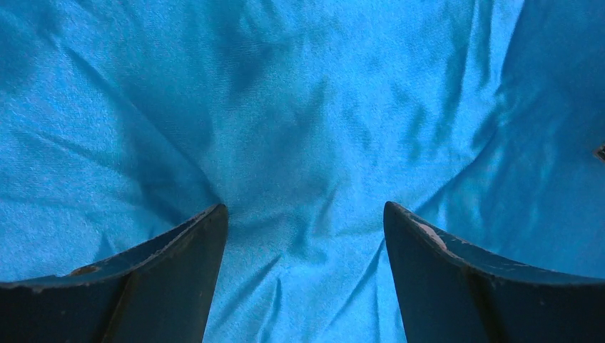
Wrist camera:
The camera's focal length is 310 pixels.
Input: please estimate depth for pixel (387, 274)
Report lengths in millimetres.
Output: 201 mm from the camera.
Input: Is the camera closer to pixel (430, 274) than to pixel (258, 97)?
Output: Yes.
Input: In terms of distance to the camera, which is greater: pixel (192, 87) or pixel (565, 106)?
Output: Pixel (565, 106), by depth.
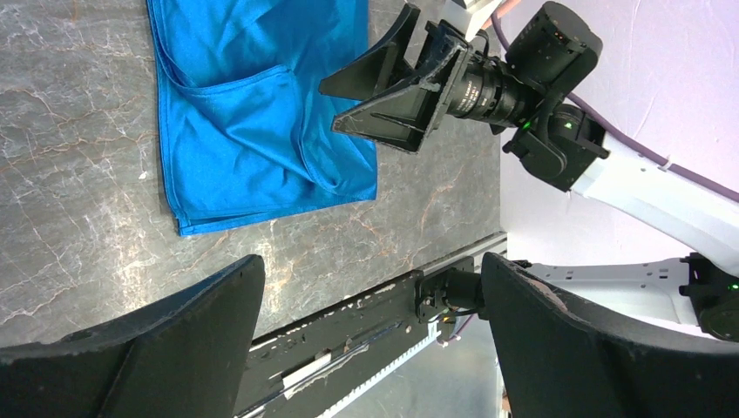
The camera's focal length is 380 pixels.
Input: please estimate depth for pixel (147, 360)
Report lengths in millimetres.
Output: 72 mm from the camera.
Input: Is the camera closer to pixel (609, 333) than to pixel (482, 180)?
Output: Yes.
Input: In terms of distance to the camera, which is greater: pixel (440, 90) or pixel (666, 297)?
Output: Pixel (666, 297), by depth.
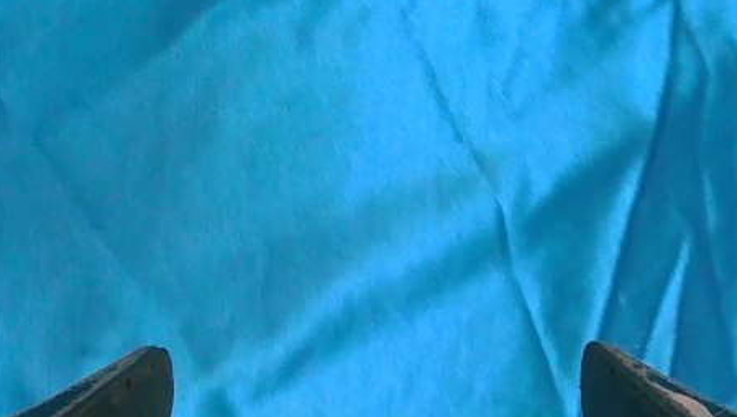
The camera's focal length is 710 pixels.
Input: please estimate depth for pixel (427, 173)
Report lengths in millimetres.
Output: 229 mm from the camera.
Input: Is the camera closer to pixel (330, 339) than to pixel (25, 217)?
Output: No.
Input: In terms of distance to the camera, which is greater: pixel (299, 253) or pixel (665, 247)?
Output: Pixel (665, 247), by depth.
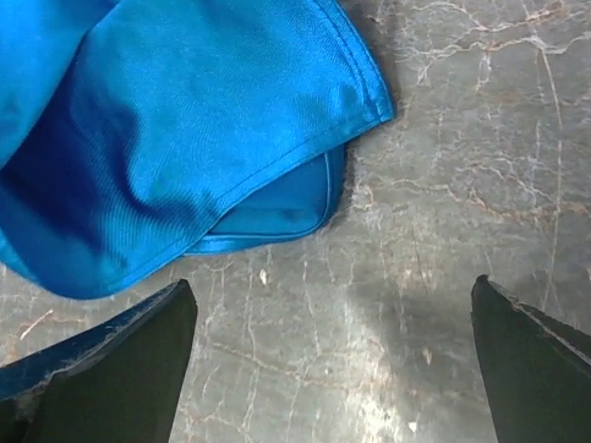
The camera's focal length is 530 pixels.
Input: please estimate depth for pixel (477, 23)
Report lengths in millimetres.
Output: 172 mm from the camera.
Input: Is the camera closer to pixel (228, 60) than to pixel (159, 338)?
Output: No.
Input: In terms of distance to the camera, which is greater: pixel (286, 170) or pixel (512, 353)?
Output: Pixel (286, 170), by depth.
